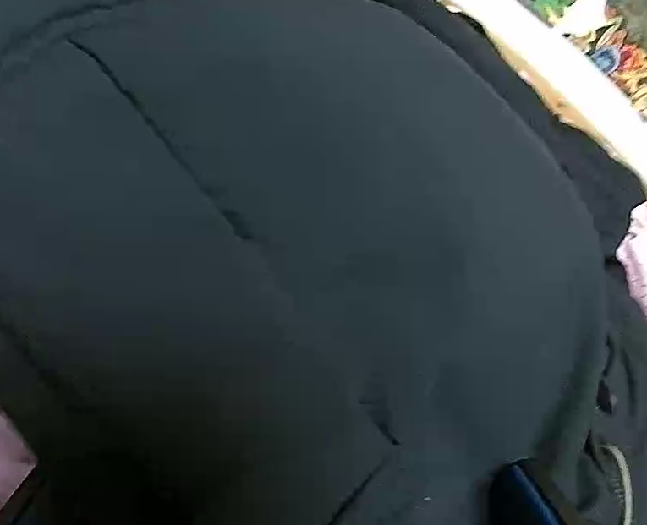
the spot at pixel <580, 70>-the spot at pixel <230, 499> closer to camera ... The spot at pixel <230, 499>.
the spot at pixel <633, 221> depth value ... 52cm.
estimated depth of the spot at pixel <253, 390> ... 9cm.
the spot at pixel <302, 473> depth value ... 8cm.
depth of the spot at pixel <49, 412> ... 8cm.
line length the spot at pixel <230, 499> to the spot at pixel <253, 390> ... 2cm.
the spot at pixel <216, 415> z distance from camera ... 8cm.
